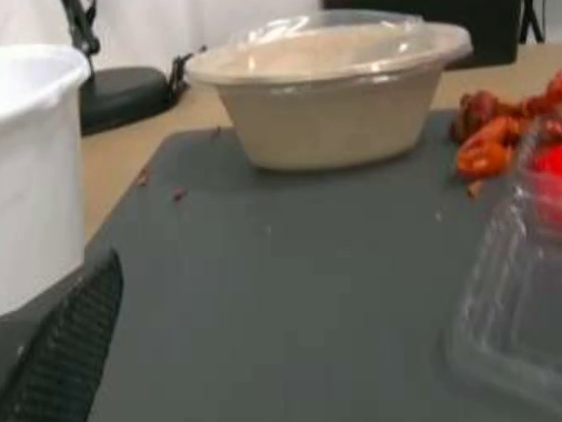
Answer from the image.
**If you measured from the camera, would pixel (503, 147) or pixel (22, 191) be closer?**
pixel (22, 191)

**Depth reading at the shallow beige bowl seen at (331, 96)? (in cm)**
34.6

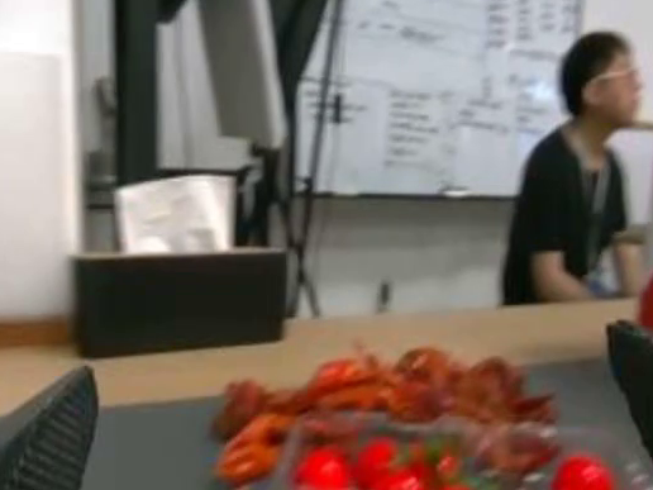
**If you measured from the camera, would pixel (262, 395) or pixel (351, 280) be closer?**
pixel (262, 395)

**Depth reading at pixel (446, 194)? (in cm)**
296.6

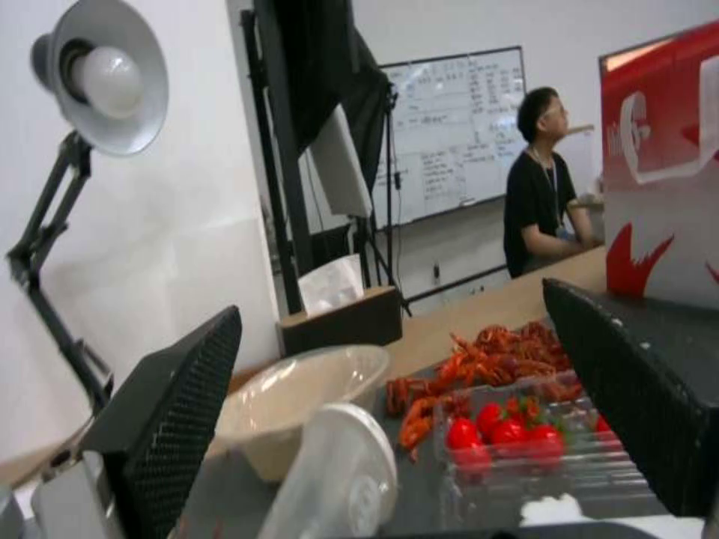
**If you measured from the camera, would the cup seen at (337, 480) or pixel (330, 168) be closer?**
cup seen at (337, 480)

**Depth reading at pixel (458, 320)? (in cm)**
70.6

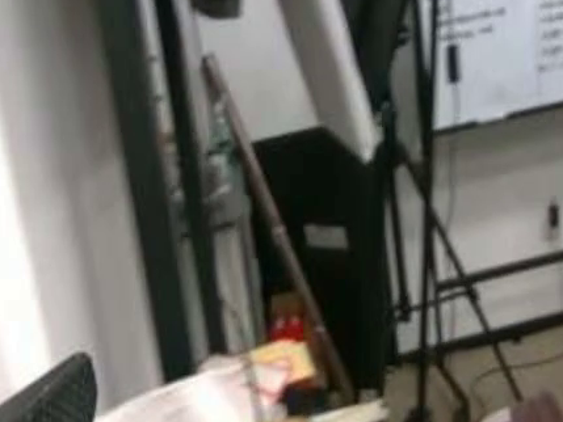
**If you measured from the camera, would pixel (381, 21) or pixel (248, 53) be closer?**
pixel (381, 21)

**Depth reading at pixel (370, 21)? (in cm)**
107.4

